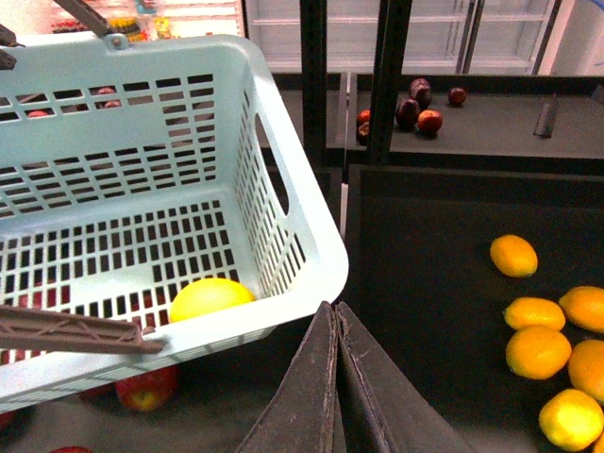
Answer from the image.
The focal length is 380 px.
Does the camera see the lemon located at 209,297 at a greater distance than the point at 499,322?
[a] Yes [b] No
[b]
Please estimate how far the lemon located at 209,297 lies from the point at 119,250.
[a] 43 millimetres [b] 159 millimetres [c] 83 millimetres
[b]
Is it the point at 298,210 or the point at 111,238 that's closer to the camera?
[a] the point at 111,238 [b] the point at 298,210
[b]
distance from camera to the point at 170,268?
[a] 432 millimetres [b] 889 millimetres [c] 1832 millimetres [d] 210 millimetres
[a]
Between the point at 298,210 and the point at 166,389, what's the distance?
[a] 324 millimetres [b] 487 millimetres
[a]
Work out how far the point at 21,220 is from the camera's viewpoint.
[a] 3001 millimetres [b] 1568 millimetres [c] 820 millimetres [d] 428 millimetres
[d]
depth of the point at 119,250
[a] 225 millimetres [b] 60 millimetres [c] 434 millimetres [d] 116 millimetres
[c]
